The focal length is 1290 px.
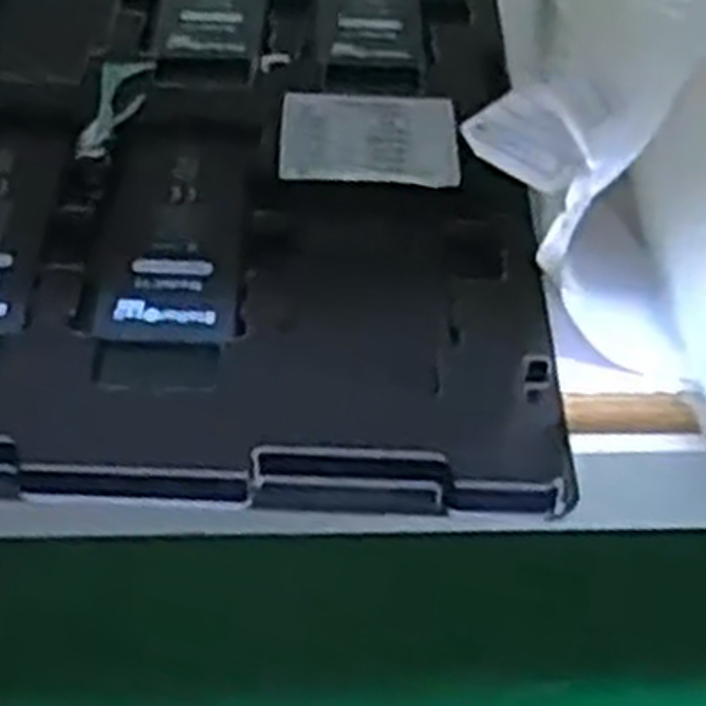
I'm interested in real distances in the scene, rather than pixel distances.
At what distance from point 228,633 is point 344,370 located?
0.258m

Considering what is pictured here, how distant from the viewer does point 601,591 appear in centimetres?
59.3

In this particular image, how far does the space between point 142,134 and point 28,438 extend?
0.139m

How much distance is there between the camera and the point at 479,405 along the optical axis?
0.363 m

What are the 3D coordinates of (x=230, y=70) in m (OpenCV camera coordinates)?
(-0.046, -0.105, 0.472)

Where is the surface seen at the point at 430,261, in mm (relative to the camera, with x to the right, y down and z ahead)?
(24, -28, 399)

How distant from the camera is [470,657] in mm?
597

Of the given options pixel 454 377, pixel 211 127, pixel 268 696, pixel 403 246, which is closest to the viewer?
pixel 454 377

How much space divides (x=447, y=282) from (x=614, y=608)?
0.255m

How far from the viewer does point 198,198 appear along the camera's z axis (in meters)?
0.421

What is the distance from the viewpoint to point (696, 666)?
0.586m

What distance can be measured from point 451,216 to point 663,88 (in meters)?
0.103

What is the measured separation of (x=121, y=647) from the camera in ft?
1.897

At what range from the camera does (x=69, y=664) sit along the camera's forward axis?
571mm

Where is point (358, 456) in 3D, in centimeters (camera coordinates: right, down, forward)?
(0.1, 2.7, 34.6)

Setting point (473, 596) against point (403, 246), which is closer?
point (403, 246)

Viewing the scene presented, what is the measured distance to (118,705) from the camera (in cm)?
57.6

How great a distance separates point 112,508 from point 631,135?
0.186 meters

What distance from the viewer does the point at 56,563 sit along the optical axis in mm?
571

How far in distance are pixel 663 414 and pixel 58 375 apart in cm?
17.4

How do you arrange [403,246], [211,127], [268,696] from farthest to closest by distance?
[268,696], [211,127], [403,246]

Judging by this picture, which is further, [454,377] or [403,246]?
[403,246]

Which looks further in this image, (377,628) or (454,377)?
(377,628)
